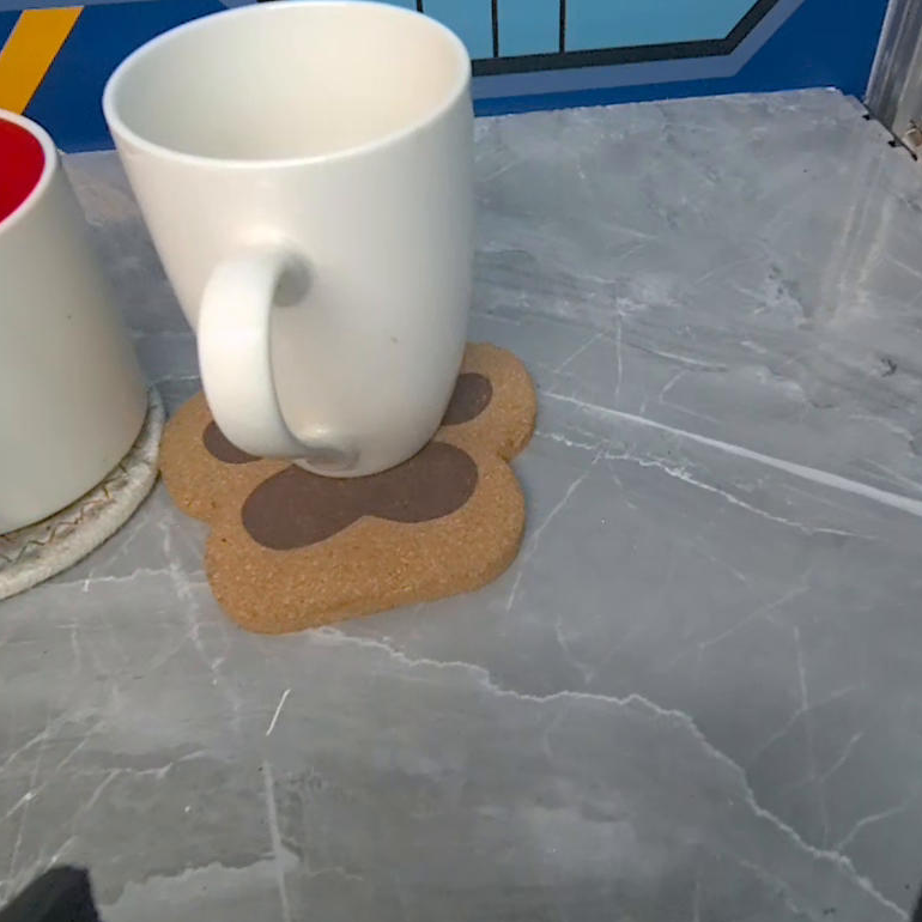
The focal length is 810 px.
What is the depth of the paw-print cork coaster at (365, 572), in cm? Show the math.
Actual size ≈ 9.1 cm
Edges: (202, 522), (511, 464)
Size in pixels = √((511 - 202)² + (522 - 464)²) = 314 px
Depth = focal length × actual size / size in pixels = 810 × 9.1 / 314 = 23.5 cm
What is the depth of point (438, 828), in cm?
18.1
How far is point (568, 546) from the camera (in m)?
0.23
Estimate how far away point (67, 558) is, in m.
0.23
